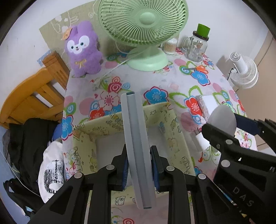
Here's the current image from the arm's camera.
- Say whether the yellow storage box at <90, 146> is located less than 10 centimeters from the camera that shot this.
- nope
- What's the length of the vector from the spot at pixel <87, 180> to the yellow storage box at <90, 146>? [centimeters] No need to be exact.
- 17 centimeters
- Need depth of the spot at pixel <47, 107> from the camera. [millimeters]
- 525 millimeters
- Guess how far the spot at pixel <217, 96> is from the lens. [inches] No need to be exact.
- 12 inches
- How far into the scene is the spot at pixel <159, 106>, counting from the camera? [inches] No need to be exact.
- 8 inches
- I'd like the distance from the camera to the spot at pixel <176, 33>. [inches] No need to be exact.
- 8 inches
